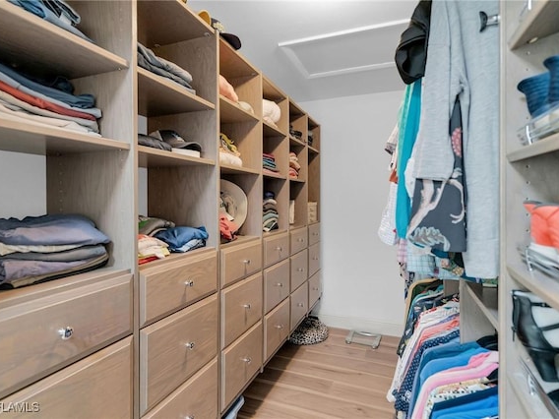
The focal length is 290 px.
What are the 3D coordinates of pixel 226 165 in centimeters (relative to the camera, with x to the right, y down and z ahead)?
(-26, -22, 144)

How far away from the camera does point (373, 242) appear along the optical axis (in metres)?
2.88

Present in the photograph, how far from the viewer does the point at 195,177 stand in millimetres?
1382

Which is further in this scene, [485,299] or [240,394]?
[240,394]

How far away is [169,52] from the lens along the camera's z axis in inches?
55.3

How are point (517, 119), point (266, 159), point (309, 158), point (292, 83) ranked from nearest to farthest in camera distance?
1. point (517, 119)
2. point (266, 159)
3. point (292, 83)
4. point (309, 158)

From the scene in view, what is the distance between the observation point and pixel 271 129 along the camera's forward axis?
6.68 ft

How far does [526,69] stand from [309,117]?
2182mm

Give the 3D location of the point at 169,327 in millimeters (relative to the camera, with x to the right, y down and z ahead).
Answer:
(-386, 415, 1029)

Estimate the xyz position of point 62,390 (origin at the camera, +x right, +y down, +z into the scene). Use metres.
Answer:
(-0.51, 0.43, 0.70)

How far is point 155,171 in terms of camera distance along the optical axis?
4.87 ft

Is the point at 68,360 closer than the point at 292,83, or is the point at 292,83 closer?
the point at 68,360

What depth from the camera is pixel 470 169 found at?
0.73 metres

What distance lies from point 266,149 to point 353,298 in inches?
69.7

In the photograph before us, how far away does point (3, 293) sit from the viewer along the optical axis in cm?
68

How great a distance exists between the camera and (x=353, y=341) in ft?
8.72

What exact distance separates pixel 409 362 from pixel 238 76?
1.80m

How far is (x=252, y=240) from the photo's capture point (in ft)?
5.57

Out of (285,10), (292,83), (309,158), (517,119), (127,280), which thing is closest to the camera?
(517,119)

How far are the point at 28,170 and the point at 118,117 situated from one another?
40 centimetres

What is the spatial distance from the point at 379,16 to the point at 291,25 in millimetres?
494

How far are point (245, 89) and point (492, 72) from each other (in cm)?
138

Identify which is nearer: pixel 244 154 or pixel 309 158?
pixel 244 154
